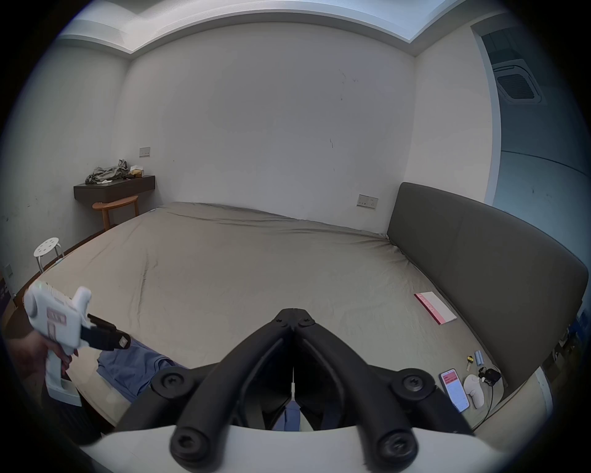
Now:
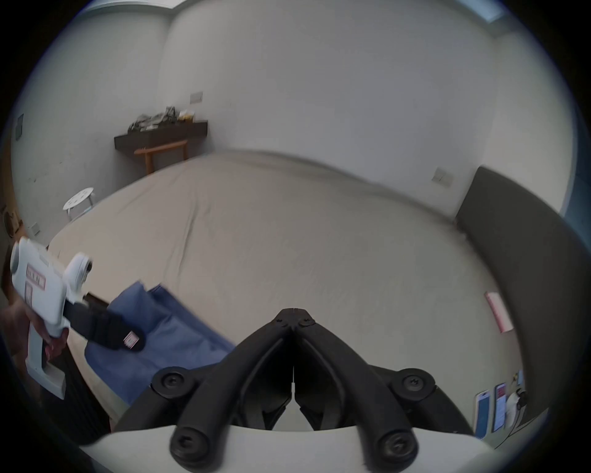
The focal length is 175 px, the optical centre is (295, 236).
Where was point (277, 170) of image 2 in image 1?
[214, 222]
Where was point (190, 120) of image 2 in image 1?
[140, 175]
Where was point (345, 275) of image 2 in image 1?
[258, 304]
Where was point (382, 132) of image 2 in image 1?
[304, 173]
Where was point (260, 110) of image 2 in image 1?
[199, 164]
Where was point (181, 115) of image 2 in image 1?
[132, 170]
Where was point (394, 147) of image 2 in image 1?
[316, 185]
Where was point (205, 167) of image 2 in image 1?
[153, 223]
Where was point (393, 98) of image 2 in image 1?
[312, 140]
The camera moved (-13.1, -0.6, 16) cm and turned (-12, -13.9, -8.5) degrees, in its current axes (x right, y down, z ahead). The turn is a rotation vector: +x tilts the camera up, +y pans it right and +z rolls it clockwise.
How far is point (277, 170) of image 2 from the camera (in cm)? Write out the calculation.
Same point in image 1: (214, 222)
Lens distortion: too large to triangulate
Depth: about 97.4 cm
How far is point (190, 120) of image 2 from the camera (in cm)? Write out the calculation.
Same point in image 1: (140, 175)
Lens distortion: too large to triangulate
Depth: about 112.7 cm
